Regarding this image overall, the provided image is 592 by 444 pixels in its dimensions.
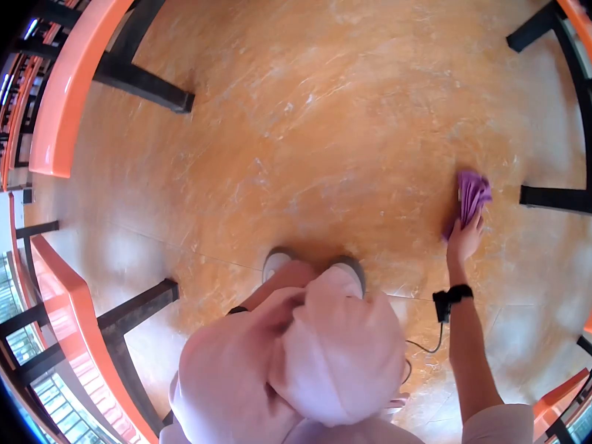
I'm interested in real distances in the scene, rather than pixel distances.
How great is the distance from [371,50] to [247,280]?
0.692 metres

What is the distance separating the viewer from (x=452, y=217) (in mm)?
462

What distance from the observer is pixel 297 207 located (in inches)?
20.61

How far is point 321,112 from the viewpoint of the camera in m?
0.489

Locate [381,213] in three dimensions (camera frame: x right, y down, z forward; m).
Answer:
(0.194, -0.020, 0.494)

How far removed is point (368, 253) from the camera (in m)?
0.509

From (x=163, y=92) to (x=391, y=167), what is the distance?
23.28 inches

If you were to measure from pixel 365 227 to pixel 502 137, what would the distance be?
494 millimetres

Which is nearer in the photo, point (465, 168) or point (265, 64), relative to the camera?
point (465, 168)

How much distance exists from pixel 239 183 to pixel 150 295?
1.345 feet

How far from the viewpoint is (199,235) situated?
1.923ft

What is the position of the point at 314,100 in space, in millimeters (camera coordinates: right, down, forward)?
(41, -290, 487)

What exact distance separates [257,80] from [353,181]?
362 mm

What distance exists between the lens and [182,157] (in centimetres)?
56.7

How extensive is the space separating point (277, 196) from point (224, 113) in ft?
0.884

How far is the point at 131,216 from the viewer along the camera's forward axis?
644mm

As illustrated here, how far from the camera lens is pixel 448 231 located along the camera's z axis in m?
0.469

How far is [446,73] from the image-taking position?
41.6 centimetres

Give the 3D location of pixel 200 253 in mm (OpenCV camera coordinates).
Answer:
(-269, 88, 595)
